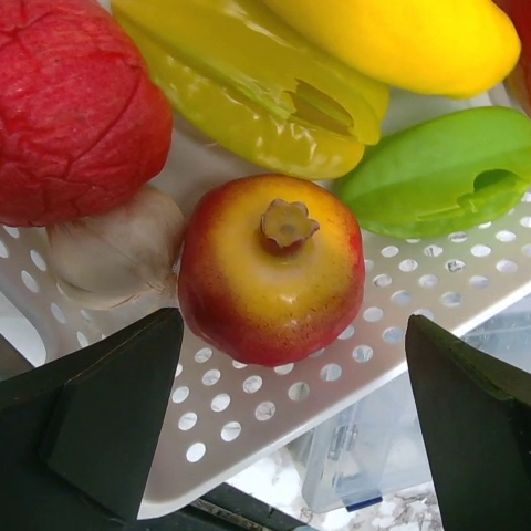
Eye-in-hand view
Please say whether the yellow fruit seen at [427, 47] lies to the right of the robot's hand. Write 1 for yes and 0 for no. 1
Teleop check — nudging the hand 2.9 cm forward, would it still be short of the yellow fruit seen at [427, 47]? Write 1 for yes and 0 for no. 1
